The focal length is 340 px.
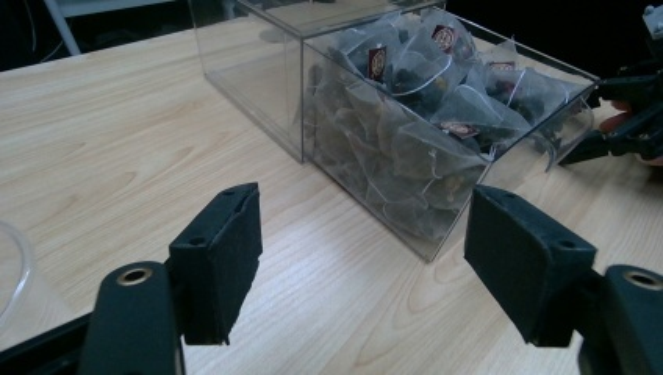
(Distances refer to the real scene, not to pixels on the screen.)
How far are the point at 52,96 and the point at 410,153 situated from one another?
361 millimetres

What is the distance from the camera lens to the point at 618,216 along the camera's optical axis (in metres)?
0.28

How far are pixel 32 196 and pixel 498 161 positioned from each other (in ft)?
1.04

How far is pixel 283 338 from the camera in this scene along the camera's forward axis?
0.632ft

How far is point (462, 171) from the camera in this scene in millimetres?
181

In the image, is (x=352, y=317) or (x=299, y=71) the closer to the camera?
(x=352, y=317)

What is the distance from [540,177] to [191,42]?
0.43m

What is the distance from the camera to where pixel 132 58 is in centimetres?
40.1

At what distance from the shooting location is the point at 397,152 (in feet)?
0.68

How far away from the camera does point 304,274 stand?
22.1cm

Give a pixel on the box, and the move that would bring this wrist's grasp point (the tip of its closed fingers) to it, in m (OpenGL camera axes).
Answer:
(266, 86), offset (-0.063, 0.090, -0.164)

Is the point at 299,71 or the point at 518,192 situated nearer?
the point at 299,71

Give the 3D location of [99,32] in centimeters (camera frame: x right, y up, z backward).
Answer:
(-121.5, 81.6, -175.9)

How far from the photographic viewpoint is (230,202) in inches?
3.44

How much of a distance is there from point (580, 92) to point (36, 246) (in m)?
0.37

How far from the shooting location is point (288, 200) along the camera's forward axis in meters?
0.27

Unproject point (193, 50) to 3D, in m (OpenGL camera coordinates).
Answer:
(-0.175, 0.174, -0.427)

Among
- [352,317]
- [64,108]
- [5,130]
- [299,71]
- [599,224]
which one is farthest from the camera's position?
[64,108]
